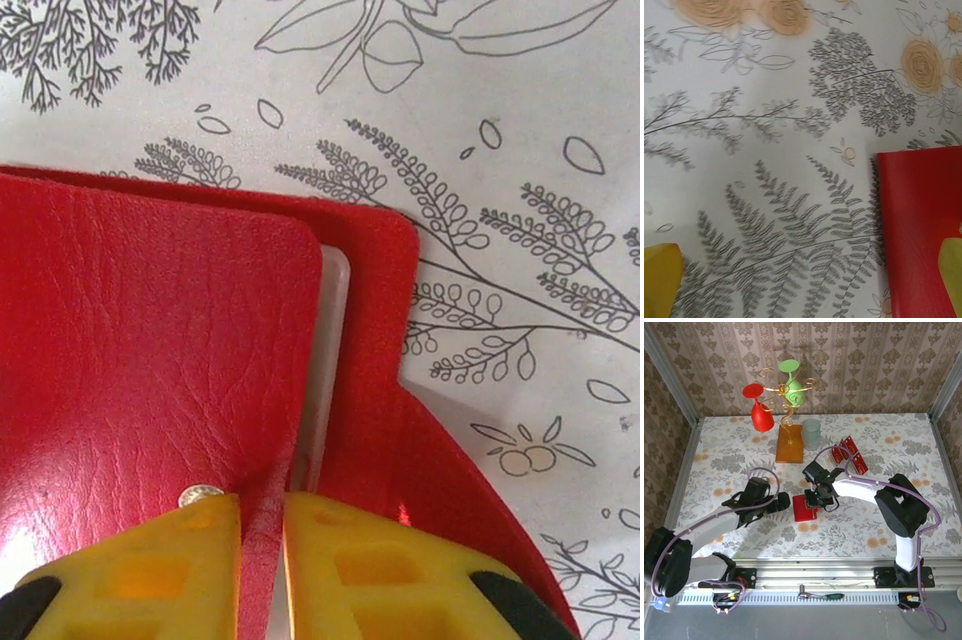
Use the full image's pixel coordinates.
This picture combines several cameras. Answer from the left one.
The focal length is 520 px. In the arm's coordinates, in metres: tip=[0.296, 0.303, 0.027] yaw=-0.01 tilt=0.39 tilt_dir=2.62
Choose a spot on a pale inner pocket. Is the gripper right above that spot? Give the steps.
Pale inner pocket: at (325, 360)
Where the gripper would land: (262, 518)
Error right in the picture ≈ 0.011 m
Error up in the picture ≈ 0.030 m
Picture right, in the arm's axes = (cos(yaw), sin(yaw)) = (cos(-0.01), sin(-0.01)) = (1.000, -0.010)
Picture up, in the arm's axes = (-sin(yaw), cos(yaw)) = (0.010, 1.000)
Move = error right × picture right + error up × picture up = 0.011 × (1.000, -0.010) + 0.030 × (0.010, 1.000) = (0.011, 0.030) m
Target = tip + move = (0.296, 0.303) + (0.011, 0.030) = (0.307, 0.333) m
Distance to move = √(0.011² + 0.030²) = 0.032 m
Lined up (within 0.02 m)? 0.032 ≥ 0.02, so no
